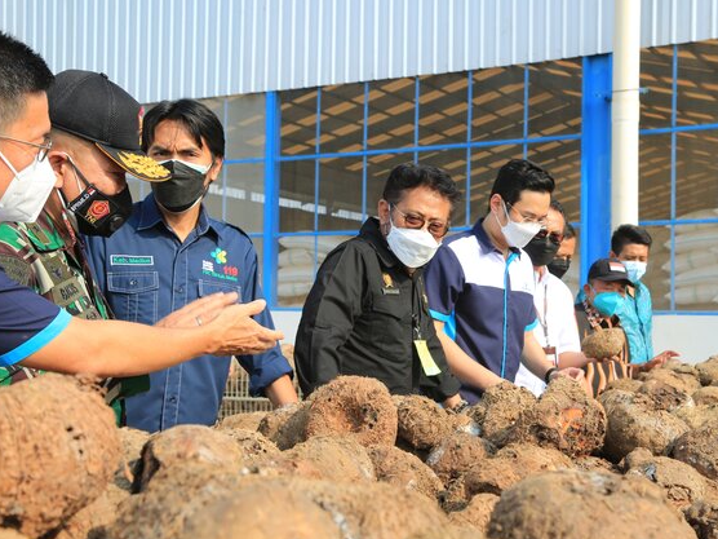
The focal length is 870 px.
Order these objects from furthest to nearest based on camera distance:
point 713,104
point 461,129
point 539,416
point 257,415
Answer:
point 461,129 > point 713,104 > point 257,415 > point 539,416

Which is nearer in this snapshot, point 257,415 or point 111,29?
point 257,415

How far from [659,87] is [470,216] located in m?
3.19

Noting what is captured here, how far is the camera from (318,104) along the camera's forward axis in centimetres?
1234

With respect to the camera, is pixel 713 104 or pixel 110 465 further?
pixel 713 104

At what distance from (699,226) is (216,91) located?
6.96 metres

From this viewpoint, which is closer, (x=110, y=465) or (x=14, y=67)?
(x=110, y=465)

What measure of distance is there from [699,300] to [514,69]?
12.1ft

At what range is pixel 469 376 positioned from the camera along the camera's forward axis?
13.7 feet

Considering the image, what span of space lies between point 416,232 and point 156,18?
10.4m

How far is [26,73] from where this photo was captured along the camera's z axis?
2.06 m

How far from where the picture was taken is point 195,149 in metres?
3.49

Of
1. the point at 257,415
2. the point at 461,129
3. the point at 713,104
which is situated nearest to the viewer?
the point at 257,415

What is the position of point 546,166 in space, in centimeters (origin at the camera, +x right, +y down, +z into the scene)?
(241, -133, 1112)

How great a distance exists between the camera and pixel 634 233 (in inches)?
269

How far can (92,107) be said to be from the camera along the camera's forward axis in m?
2.75

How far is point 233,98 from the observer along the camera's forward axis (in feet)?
42.5

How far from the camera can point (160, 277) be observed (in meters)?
3.42

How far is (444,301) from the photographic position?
434cm

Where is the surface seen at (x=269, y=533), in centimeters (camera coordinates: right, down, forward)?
(-11, 33, 108)

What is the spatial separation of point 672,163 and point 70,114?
895 cm

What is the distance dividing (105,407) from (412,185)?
8.30ft

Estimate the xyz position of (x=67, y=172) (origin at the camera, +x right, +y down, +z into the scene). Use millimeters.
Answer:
(-922, -307, 2776)
